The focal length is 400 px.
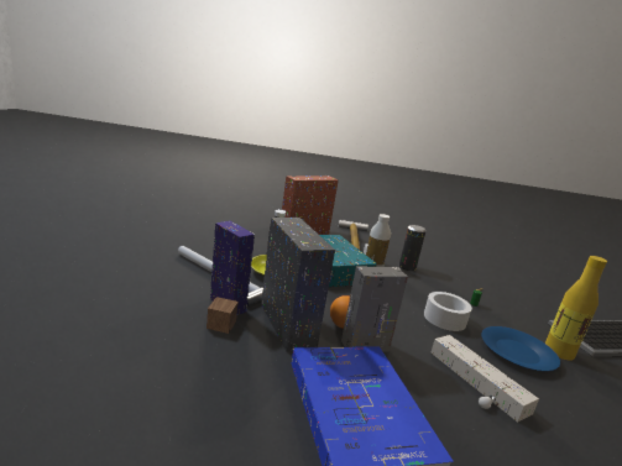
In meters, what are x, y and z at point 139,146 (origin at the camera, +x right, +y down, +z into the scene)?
(-1.101, -0.554, 2.478)

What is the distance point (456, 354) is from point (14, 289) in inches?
36.34

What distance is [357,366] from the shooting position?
2.330 feet

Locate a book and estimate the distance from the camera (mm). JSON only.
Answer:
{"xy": [365, 420], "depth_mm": 595}

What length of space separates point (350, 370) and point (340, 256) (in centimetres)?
43.9

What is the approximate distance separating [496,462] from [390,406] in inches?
6.59

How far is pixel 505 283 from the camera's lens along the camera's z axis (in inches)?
49.51

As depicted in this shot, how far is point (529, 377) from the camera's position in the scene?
0.821 m

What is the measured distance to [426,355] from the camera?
2.739ft

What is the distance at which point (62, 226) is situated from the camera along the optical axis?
1.153 meters

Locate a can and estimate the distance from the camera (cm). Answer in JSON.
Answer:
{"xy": [412, 247], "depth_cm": 120.9}

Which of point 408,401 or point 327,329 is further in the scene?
point 327,329

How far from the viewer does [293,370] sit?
72.2cm

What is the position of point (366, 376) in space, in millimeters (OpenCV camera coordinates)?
(94, 245, 689)

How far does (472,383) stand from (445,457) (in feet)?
0.785

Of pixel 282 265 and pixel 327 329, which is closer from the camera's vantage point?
pixel 282 265

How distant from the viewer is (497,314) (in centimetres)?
105.6

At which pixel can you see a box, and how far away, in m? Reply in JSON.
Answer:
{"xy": [374, 307], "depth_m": 0.772}

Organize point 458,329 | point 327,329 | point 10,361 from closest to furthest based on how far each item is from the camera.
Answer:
point 10,361
point 327,329
point 458,329

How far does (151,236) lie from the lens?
3.885 feet
